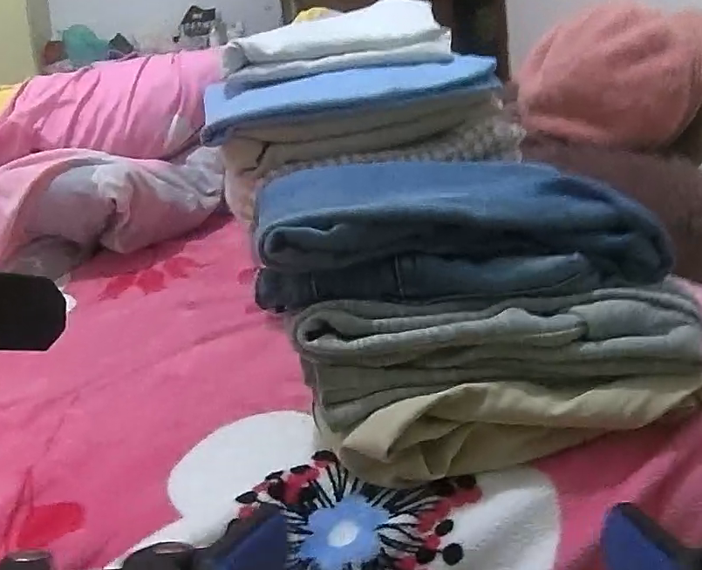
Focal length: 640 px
point (x=94, y=439) ↔ the bed at pixel (x=19, y=461) distance (centimetres): 6
depth at the bed at pixel (x=19, y=461) (centimetres): 38
point-to-point distance point (x=416, y=535)–point (x=480, y=441) (centimetres): 6
point (x=416, y=535) distance from lens (centimetres): 31
